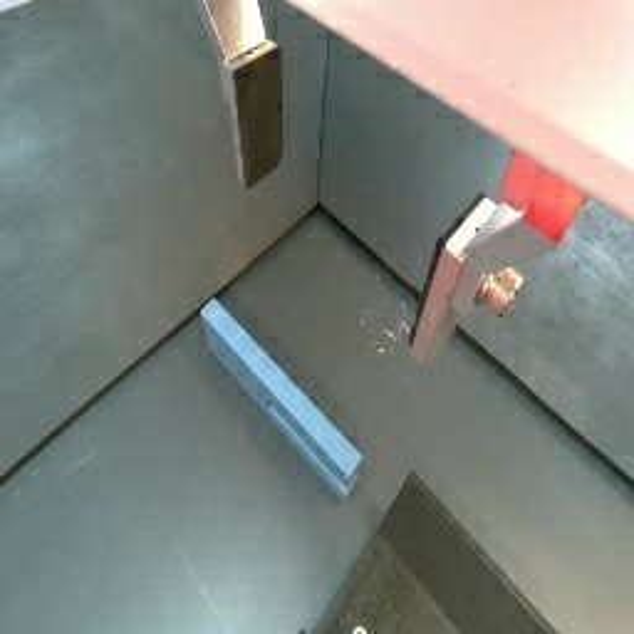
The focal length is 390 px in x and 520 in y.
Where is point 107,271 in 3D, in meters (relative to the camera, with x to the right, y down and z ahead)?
(-0.161, -0.029, 0.307)

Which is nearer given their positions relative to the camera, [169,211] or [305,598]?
[305,598]

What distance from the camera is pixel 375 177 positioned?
377mm

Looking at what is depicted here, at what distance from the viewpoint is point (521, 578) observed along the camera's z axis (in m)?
0.254

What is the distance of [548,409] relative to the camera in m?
0.310

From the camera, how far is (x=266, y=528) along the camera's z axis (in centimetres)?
26.9

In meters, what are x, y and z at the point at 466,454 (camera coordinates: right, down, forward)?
(0.119, 0.077, 0.293)

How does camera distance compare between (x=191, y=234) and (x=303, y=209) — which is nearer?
(x=191, y=234)

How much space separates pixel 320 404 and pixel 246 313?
9.6 cm

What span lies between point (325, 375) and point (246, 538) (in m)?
0.114

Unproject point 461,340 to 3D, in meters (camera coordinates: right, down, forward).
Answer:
(0.134, 0.014, 0.340)

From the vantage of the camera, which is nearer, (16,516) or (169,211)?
(16,516)

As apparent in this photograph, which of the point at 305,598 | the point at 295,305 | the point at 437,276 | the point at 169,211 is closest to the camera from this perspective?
the point at 437,276

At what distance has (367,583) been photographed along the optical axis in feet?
0.812

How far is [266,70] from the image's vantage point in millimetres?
155

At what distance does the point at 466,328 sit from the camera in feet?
1.087

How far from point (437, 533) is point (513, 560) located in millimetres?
65

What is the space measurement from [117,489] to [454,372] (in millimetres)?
273

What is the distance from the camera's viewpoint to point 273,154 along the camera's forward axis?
17.8 centimetres

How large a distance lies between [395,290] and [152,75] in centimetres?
25.3

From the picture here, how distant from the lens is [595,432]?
28.6cm

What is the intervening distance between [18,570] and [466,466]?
1.038 ft

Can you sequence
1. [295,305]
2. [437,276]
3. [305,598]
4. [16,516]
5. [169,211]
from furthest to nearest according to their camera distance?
[295,305] > [169,211] > [16,516] > [305,598] > [437,276]
